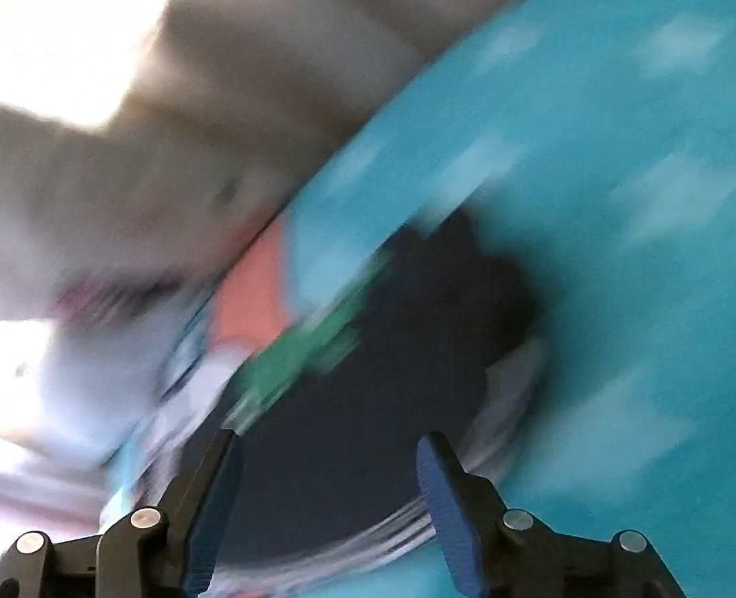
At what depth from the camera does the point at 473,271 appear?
0.200 m

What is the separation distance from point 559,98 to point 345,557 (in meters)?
0.284

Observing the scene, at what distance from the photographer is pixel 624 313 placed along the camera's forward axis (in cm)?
14.6

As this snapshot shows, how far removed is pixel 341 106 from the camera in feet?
1.108

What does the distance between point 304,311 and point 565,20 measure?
28.3 cm

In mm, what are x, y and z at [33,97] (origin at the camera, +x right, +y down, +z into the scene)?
(-238, -157, 199)

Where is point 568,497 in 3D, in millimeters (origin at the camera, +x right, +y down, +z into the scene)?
(82, 76, 136)

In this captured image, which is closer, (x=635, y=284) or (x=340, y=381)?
(x=635, y=284)

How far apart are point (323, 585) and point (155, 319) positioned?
369 millimetres

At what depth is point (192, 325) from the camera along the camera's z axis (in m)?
0.453

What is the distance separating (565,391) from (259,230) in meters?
0.321

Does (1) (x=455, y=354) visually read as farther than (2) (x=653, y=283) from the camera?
Yes

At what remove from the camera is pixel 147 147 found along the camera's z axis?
10.65 inches

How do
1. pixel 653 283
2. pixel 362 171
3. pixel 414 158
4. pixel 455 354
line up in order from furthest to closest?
pixel 362 171
pixel 414 158
pixel 455 354
pixel 653 283

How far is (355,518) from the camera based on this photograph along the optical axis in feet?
0.650

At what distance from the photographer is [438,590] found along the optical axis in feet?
0.517

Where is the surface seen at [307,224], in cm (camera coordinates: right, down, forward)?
(-4.9, -6.2, 33.3)

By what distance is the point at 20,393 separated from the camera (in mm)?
468

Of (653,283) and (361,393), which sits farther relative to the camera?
(361,393)

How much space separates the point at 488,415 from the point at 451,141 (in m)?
0.169

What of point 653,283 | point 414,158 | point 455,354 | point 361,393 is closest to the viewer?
point 653,283

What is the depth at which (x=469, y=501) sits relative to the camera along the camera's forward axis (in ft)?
0.267

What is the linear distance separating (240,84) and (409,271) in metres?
0.214
